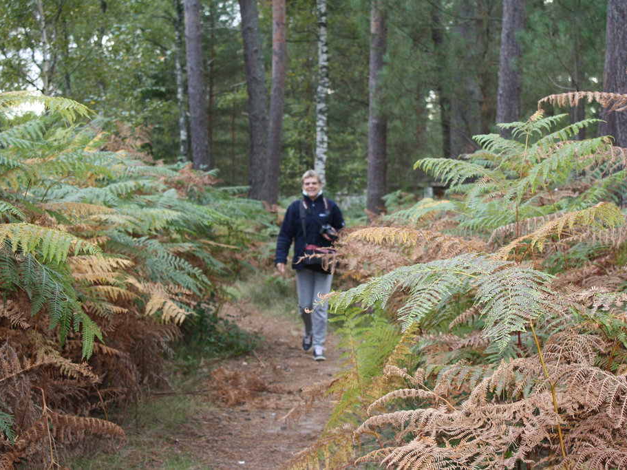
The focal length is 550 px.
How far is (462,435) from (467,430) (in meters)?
0.13

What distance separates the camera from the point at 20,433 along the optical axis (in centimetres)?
290

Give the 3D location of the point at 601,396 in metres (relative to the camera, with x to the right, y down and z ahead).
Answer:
(1.09, 0.61, 2.07)

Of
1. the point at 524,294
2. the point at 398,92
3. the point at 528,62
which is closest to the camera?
the point at 524,294

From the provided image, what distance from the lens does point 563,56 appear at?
8076 millimetres

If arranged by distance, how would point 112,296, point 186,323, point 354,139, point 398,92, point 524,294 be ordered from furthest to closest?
point 354,139
point 398,92
point 186,323
point 112,296
point 524,294

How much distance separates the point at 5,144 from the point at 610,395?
331cm

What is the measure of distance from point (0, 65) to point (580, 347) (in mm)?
10041

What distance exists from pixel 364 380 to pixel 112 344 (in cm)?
194

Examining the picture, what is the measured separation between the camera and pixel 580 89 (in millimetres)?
7946

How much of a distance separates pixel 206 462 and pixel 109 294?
131cm

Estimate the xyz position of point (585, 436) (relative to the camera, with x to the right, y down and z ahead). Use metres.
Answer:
(1.06, 0.78, 2.12)

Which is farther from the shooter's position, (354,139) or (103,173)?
(354,139)

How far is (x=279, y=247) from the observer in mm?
6816

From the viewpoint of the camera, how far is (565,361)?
2.34m

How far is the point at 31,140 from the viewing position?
3518 mm

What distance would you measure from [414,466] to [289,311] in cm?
691

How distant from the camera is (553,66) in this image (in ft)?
27.2

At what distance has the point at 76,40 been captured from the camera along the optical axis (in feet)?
41.4

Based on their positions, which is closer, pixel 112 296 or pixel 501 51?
pixel 112 296

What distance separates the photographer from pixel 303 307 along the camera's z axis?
666cm

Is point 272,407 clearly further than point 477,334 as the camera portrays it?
Yes

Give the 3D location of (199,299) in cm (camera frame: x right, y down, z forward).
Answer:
(-134, 76, 648)
